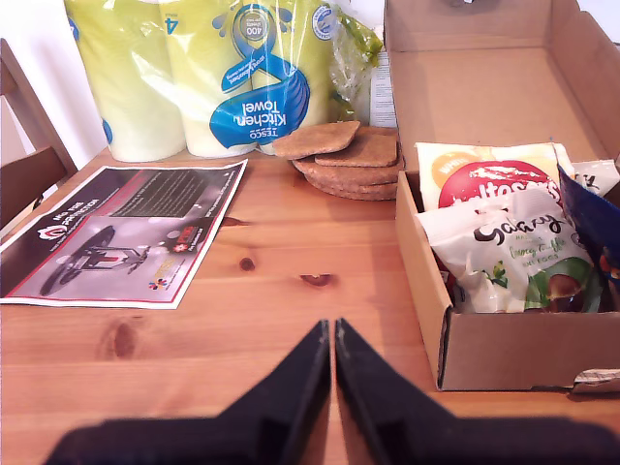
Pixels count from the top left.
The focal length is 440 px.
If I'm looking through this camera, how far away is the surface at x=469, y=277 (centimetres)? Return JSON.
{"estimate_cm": 28.6}
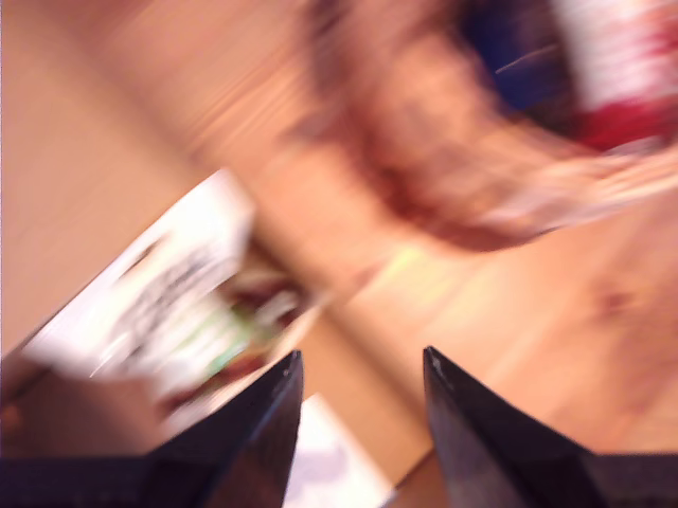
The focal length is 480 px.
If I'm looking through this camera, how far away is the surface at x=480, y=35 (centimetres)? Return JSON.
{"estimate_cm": 20.5}
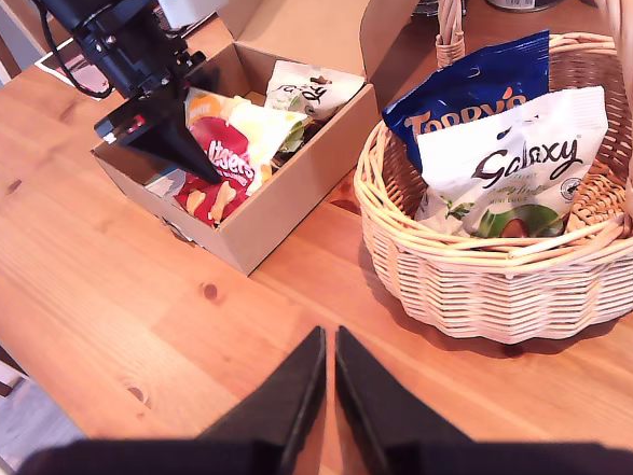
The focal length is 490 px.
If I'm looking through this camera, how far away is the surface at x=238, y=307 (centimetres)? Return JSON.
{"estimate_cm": 41.2}
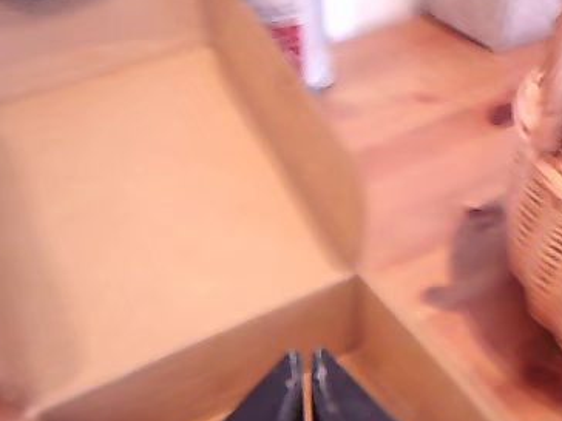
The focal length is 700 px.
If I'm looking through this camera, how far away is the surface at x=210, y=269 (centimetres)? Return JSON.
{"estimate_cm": 38.2}
